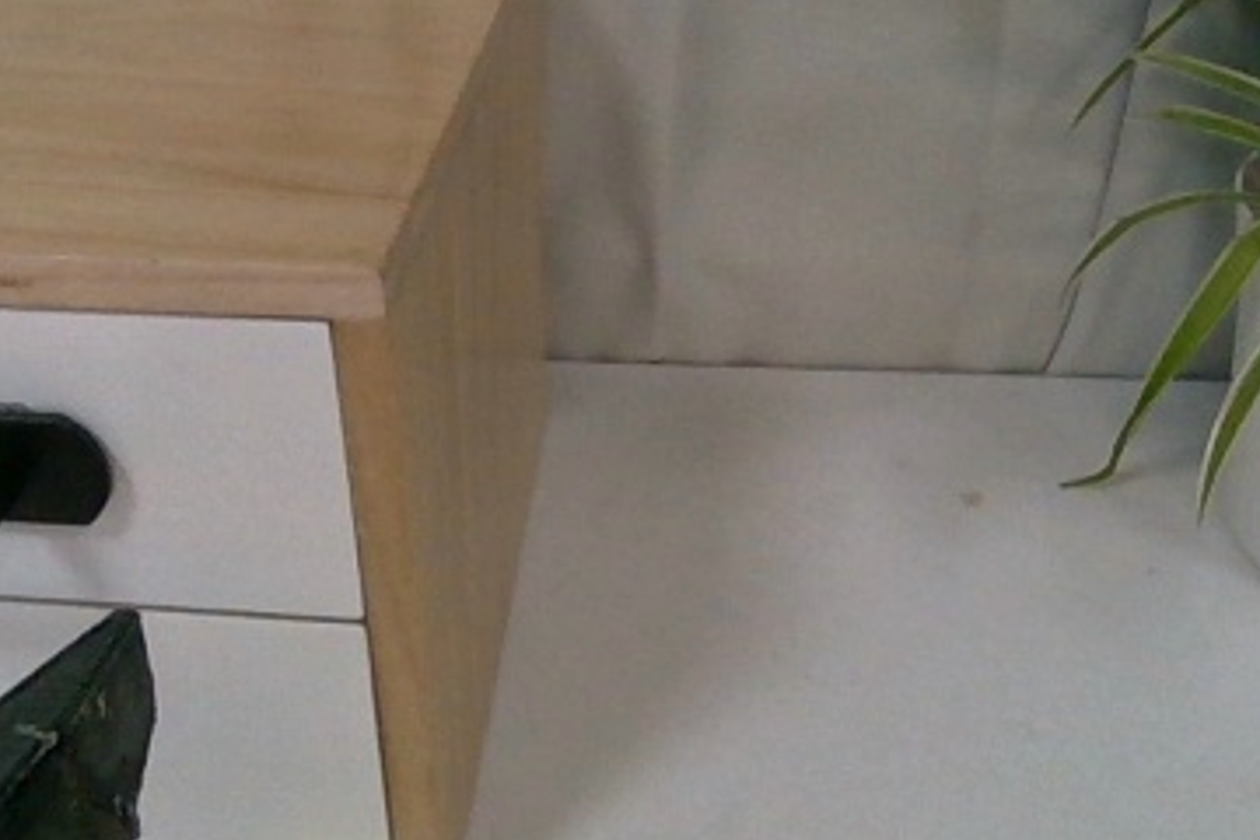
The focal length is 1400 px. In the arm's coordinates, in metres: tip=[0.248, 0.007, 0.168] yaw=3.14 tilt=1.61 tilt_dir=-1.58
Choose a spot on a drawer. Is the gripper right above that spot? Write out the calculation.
Drawer: pixel (218, 456)
Spot straight below the gripper: below the picture
Gap right in the picture ≈ -0.087 m
Gap up in the picture ≈ 0.172 m
Picture right, in the arm's axes = (cos(yaw), sin(yaw)) = (cos(3.14), sin(3.14)) = (-1.000, 0.002)
Picture up, in the arm's axes = (-sin(yaw), cos(yaw)) = (-0.002, -1.000)
Move = gap right * picture right + gap up * picture up = -0.087 * (-1.000, 0.002) + 0.172 * (-0.002, -1.000) = (0.087, -0.172) m
Target = tip + move = (0.248, 0.007) + (0.087, -0.172) = (0.335, -0.165) m
Length of the move = sqrt(0.087^2 + (-0.172)^2) = 0.193 m
Lined up (within 0.02 m)? 0.193 >= 0.02, so no
